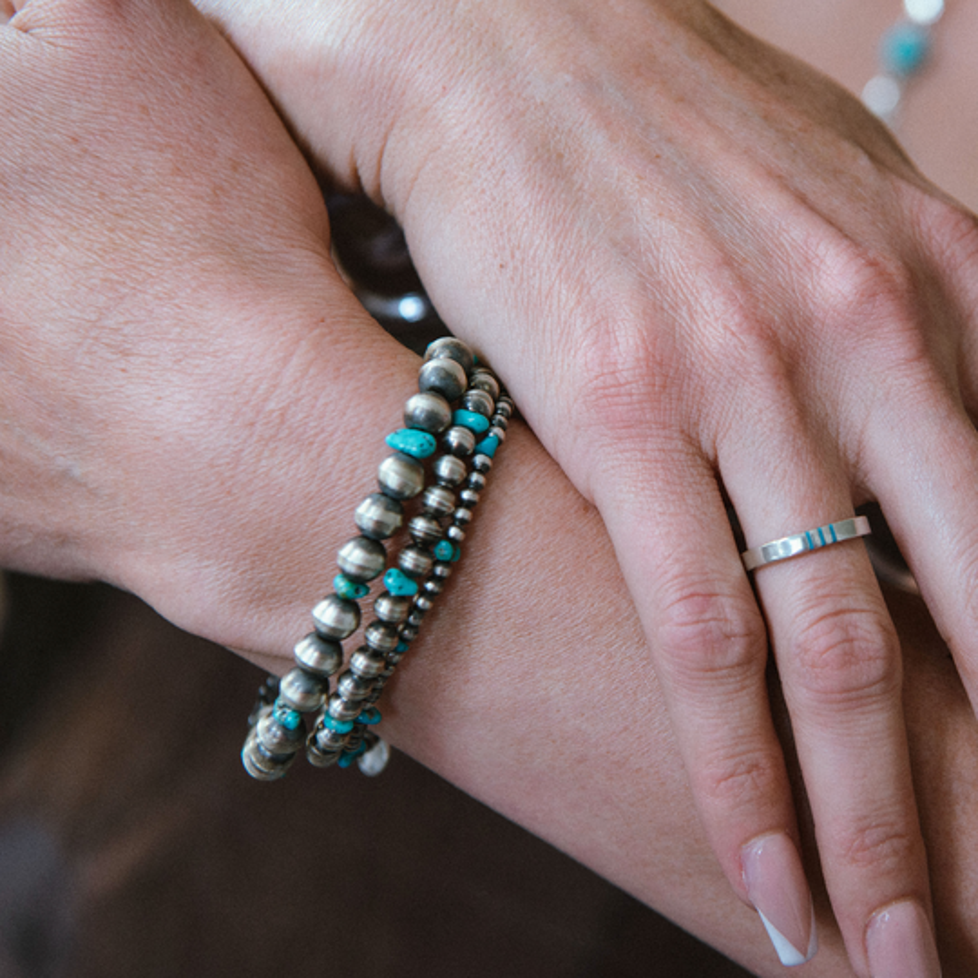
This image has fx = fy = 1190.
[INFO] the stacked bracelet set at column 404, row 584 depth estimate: 17.6 cm.
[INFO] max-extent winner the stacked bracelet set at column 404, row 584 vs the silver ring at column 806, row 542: The stacked bracelet set.
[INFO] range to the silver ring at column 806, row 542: 16.9 cm.
